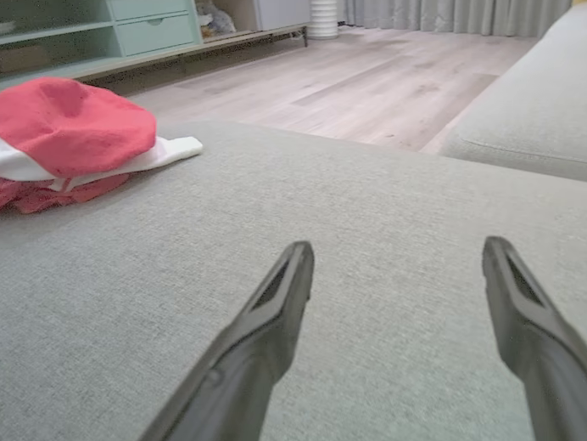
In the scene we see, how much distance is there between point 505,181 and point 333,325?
8.91 inches

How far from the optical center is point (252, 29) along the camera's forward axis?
9.002 feet

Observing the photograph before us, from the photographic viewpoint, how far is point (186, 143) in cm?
48.9

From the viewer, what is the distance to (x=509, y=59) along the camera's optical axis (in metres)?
2.42

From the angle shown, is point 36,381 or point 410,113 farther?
point 410,113

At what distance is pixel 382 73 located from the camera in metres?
2.31

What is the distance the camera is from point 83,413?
0.22m

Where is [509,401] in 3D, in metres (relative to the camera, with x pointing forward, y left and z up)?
(0.170, -0.094, -0.081)

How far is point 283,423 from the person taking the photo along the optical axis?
0.624 ft

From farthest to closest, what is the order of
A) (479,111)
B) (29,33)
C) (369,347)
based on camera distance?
(29,33) → (479,111) → (369,347)

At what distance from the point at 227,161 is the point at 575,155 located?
42.1 centimetres

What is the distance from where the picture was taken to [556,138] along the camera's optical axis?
496 millimetres

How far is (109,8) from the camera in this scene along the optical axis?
2.04m

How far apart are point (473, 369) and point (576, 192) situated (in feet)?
0.74

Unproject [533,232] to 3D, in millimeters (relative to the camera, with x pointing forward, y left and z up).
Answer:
(267, -167, -9)

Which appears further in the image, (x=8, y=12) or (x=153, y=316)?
(x=8, y=12)

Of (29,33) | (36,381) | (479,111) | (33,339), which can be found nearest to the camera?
(36,381)

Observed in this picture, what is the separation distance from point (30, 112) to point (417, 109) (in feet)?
5.22

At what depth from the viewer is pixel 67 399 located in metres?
0.23

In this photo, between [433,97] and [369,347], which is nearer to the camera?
[369,347]

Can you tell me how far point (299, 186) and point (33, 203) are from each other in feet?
0.71

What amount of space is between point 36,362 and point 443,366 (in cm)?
21.6

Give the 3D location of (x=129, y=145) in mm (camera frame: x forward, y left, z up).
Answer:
(408, 140, 66)
